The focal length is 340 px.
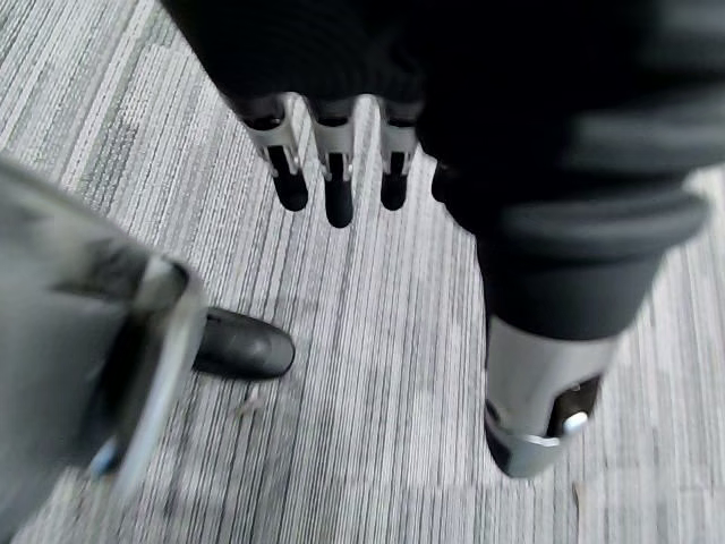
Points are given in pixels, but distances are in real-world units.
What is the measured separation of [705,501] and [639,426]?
0.196 metres

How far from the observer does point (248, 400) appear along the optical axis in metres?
0.355

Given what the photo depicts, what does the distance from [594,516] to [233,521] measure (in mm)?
469

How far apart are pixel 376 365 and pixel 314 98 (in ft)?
1.194

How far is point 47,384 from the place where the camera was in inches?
3.34

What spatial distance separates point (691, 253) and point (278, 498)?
854 millimetres

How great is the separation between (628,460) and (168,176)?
72.6 centimetres

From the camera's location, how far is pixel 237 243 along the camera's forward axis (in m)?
0.382

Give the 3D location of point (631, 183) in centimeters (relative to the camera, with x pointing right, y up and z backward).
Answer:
(3.2, 1.2, -4.2)

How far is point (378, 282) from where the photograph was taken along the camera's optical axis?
437 millimetres

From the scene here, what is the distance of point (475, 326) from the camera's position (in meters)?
0.475

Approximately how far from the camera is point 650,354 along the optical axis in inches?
22.88

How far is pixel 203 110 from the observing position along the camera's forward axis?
0.399 m

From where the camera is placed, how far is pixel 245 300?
373 millimetres

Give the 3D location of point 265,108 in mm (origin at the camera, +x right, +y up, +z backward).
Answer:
(-34, 54, -108)

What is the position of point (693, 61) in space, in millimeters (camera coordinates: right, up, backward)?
(34, 23, -36)

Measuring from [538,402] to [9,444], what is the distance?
121 millimetres

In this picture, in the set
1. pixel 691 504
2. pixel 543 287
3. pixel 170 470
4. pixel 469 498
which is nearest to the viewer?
pixel 543 287

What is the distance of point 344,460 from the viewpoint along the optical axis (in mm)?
378

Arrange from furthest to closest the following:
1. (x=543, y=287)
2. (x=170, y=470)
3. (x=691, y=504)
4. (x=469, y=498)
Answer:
1. (x=691, y=504)
2. (x=469, y=498)
3. (x=170, y=470)
4. (x=543, y=287)

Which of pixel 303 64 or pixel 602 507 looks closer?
pixel 303 64

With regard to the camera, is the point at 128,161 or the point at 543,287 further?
the point at 128,161
